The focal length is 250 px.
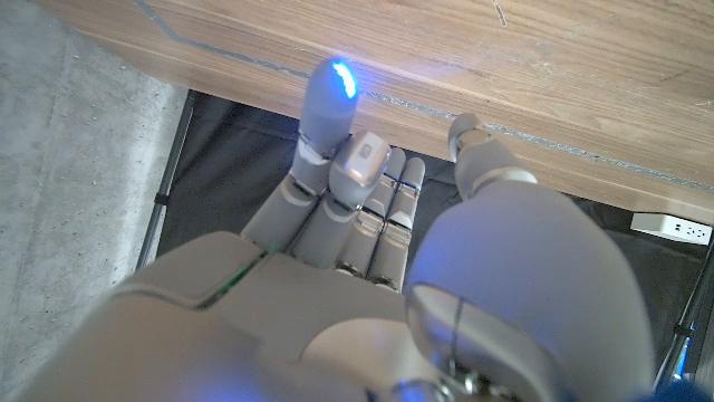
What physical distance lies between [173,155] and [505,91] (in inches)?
29.10

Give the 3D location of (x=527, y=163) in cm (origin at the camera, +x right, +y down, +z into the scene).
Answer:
(34.7, -8.9, 51.9)

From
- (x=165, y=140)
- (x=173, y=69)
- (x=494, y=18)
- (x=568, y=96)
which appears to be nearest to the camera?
(x=494, y=18)

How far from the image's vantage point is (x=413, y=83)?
0.316m

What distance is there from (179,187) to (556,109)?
788mm

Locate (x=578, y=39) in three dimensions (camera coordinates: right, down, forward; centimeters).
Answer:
(16.7, -12.1, 19.1)

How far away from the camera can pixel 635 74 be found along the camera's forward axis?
21.1 centimetres

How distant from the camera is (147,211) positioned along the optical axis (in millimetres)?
639

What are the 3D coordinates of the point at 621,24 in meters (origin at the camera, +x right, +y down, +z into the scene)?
(0.180, -0.118, 0.171)

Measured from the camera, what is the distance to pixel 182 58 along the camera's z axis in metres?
0.425

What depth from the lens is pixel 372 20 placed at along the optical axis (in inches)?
8.90

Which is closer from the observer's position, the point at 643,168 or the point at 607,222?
the point at 643,168

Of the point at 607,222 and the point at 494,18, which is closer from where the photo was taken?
the point at 494,18

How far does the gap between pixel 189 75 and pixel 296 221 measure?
0.585 m

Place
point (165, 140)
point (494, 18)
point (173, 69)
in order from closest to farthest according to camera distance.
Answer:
point (494, 18), point (173, 69), point (165, 140)

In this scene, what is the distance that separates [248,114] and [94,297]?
54.2cm

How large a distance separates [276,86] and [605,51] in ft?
1.421

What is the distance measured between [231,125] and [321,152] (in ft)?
2.177

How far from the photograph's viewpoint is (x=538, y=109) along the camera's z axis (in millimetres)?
304

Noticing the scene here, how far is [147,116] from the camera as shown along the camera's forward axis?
1.992 ft

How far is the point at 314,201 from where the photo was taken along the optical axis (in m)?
0.098

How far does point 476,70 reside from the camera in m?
0.260

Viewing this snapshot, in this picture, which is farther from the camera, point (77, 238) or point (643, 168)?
point (77, 238)
